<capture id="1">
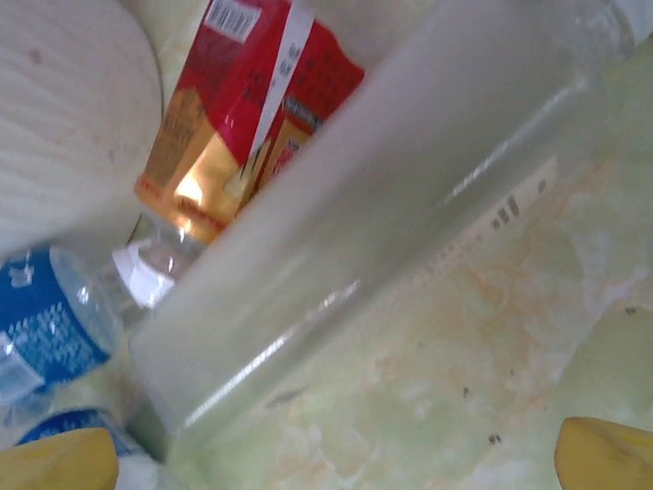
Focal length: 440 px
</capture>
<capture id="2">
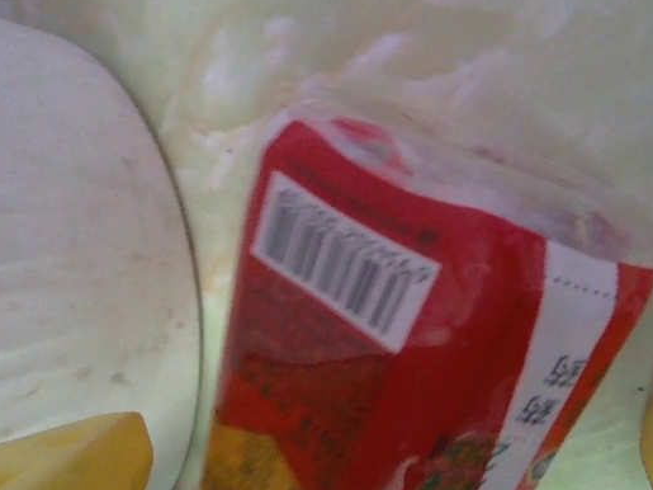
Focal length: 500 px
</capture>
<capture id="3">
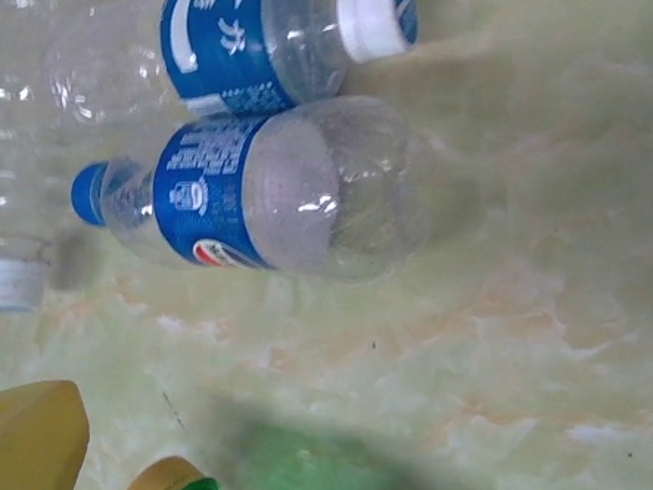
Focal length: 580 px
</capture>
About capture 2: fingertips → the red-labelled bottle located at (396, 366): 4.3 centimeters
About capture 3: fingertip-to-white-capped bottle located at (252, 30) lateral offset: Left 3.9 centimeters
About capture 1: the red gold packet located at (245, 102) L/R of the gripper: Left
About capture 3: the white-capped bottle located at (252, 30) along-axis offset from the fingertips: 13.2 centimeters
